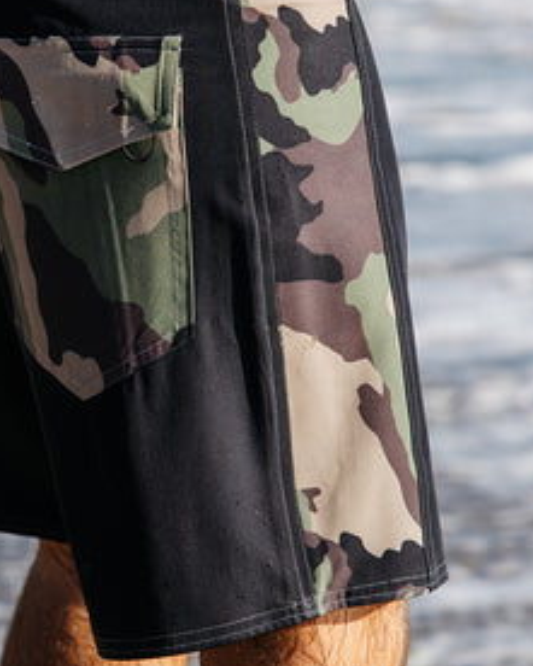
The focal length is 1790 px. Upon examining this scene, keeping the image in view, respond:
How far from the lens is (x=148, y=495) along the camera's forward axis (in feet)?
5.12

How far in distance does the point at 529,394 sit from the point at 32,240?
8.42 feet

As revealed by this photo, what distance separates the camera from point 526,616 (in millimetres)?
3135

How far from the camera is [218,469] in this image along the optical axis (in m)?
1.56

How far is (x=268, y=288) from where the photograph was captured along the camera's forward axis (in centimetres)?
155

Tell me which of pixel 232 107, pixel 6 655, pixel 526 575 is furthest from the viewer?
pixel 526 575

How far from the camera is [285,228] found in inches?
60.9

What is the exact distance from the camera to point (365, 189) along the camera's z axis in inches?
63.1

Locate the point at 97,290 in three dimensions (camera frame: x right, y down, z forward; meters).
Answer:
(-0.15, -0.04, 1.56)

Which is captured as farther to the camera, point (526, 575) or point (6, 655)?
point (526, 575)

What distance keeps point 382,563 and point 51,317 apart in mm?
367

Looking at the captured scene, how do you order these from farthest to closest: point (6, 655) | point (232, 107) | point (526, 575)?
1. point (526, 575)
2. point (6, 655)
3. point (232, 107)

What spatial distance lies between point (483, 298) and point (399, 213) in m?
3.02

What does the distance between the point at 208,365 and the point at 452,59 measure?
21.8 ft

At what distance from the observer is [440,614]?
3156 millimetres

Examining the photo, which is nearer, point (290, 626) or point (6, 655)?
point (290, 626)

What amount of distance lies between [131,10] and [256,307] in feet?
0.91

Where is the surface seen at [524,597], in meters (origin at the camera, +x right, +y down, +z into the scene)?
(0.45, 0.46, 3.20)

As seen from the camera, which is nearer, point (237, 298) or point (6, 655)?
point (237, 298)

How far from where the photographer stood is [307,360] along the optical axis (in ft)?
5.14

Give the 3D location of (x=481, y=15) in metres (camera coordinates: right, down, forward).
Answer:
(1.10, -1.62, 9.14)

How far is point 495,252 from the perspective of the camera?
5009mm

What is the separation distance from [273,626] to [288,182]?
39 cm
